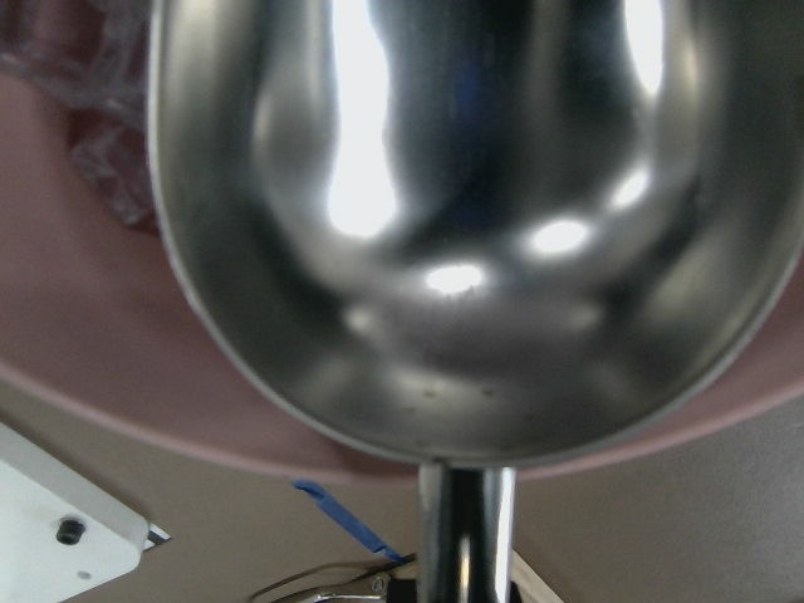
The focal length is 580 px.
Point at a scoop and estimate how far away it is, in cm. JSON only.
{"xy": [479, 231], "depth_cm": 11.1}
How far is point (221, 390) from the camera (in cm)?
11.4
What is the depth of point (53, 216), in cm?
11.2
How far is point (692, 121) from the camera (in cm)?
10.0
